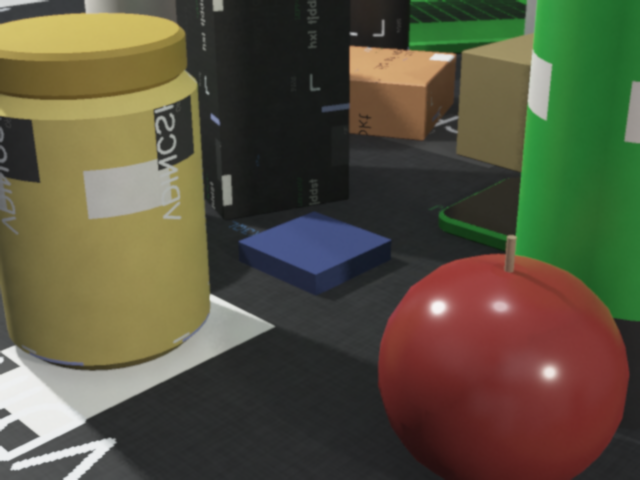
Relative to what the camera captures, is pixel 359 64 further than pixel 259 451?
Yes

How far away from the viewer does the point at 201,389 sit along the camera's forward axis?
32.3 cm

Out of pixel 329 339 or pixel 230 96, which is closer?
pixel 329 339

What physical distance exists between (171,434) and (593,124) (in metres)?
0.163

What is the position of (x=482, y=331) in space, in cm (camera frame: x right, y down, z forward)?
(4.3, 2.4, 24.1)

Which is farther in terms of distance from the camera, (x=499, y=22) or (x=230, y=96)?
(x=499, y=22)

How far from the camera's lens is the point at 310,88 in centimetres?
45.3

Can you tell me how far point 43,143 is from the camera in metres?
0.293

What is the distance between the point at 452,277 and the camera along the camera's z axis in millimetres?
259

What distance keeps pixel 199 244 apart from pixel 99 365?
56mm

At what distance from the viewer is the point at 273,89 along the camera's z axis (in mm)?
445

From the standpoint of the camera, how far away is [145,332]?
0.327 metres

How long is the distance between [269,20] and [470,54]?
143 mm

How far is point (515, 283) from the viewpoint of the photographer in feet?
0.825

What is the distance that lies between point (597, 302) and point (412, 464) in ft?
0.250

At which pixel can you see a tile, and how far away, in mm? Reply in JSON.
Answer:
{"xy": [314, 252], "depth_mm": 403}

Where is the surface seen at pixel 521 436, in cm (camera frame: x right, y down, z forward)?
(5.2, 5.1, 23.8)

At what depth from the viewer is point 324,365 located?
33.7 cm
